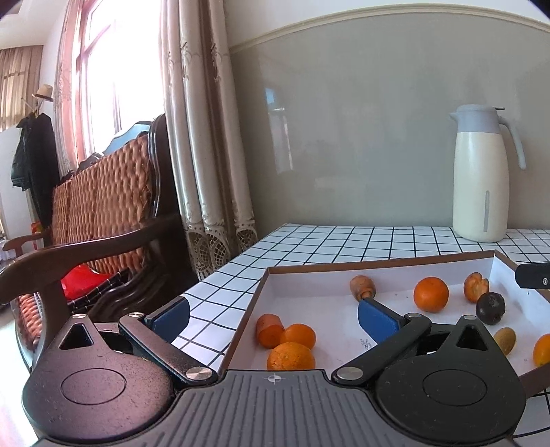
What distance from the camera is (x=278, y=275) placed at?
32.7 centimetres

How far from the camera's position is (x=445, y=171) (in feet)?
1.588

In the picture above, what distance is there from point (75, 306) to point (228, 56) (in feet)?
2.691

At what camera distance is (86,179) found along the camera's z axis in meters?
1.020

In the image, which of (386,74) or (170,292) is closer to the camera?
(386,74)

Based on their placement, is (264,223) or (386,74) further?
(264,223)

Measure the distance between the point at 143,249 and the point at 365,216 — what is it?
2.104ft

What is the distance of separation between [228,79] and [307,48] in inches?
8.97

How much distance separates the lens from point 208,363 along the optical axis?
23.3 cm

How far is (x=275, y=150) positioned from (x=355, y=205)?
0.260 metres

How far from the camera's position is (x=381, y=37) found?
444mm

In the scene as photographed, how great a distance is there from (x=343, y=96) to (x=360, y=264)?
449 mm

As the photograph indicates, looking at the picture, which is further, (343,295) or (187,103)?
(187,103)

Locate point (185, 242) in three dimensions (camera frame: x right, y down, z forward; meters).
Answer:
(-0.272, 0.017, 0.752)

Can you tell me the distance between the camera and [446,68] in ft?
1.308

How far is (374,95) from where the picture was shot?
50.9 centimetres

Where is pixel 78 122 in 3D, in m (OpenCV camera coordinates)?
(-1.424, -0.838, 1.321)

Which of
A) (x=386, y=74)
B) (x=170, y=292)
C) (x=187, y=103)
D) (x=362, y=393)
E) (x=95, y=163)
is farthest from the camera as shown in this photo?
(x=95, y=163)

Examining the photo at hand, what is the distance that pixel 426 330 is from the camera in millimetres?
79

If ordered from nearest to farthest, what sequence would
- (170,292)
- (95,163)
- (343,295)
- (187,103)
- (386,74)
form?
(343,295) → (386,74) → (187,103) → (170,292) → (95,163)

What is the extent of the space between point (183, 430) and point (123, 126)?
1501 millimetres

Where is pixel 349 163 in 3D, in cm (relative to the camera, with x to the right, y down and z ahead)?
(18.2, -18.0, 59.2)

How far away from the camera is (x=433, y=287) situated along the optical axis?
0.785 feet
